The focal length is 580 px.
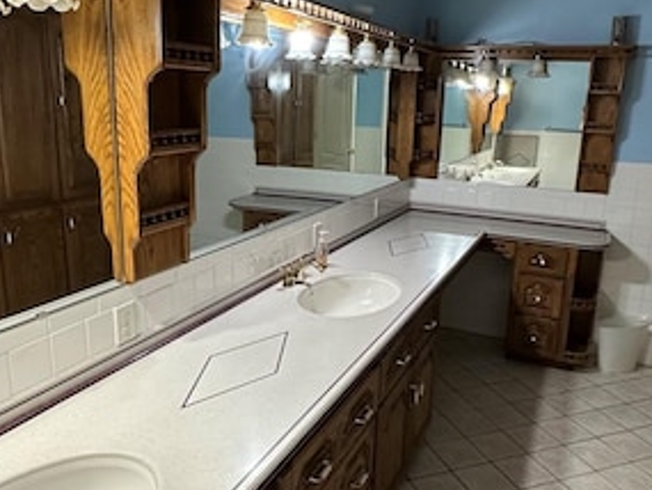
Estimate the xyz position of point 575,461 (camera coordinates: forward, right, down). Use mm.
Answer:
(2571, 1111, 956)

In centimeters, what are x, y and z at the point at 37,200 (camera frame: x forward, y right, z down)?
(137, -68, -11)

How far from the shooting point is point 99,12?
1.37 metres

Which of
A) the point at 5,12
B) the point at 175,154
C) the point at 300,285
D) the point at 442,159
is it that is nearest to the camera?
the point at 5,12

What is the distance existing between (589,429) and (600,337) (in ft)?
2.39

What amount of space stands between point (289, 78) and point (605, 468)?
2.18m

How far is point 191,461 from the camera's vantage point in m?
1.15

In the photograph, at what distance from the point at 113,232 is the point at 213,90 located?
0.70 meters

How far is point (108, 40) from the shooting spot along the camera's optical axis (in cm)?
139

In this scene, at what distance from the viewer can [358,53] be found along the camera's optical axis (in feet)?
8.29

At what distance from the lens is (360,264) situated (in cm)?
253

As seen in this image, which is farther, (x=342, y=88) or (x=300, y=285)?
(x=342, y=88)

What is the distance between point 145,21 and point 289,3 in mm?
628

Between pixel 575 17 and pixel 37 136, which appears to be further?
pixel 575 17

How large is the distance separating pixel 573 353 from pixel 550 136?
1.29m

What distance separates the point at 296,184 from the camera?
8.39ft

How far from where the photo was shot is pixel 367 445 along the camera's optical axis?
5.82ft

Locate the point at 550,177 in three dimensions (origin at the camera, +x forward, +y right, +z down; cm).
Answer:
(349, 137, -42)

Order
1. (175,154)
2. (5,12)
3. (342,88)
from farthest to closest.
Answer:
(342,88) > (175,154) > (5,12)

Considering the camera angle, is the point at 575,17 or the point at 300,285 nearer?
the point at 300,285

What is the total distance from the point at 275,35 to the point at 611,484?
2311 millimetres

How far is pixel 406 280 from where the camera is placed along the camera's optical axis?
2303 mm

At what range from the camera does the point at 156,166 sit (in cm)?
158
